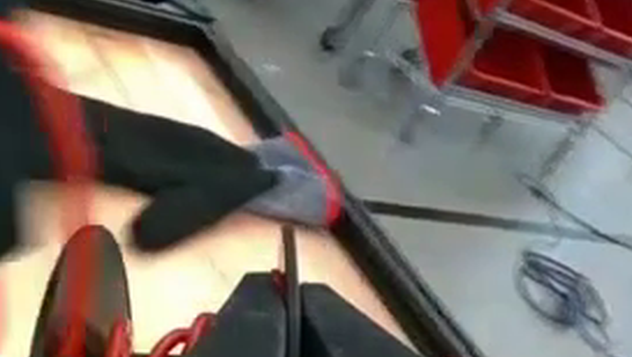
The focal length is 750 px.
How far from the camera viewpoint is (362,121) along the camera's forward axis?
116.53 inches

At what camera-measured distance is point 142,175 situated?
1.284 feet

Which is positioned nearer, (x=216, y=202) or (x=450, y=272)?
(x=216, y=202)

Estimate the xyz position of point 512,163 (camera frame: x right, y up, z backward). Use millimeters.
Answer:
(868, 67, -3513)

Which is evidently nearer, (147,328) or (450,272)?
(147,328)

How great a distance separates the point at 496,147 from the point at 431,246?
4.377 feet

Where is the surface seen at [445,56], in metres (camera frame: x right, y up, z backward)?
(0.497, 0.479, -3.045)

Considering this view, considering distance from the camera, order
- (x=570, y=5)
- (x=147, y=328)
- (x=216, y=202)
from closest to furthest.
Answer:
1. (x=147, y=328)
2. (x=216, y=202)
3. (x=570, y=5)

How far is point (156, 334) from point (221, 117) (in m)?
0.24

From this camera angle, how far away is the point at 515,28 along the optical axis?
3134mm

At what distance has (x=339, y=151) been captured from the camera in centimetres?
262.4

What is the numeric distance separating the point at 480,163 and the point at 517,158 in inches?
14.56

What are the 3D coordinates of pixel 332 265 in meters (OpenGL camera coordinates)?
(0.008, -0.050, -0.440)

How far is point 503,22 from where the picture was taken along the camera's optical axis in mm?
2966

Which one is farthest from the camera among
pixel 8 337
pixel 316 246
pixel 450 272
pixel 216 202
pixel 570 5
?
pixel 570 5

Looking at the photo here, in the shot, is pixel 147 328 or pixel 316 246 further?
pixel 316 246

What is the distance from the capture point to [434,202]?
8.798 ft

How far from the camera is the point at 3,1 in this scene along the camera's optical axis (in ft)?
0.30

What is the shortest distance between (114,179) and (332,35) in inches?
122.62

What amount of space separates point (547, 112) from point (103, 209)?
3330 millimetres

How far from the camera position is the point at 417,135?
10.369 feet

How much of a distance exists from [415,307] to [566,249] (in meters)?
2.68

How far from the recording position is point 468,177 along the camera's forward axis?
3.06m
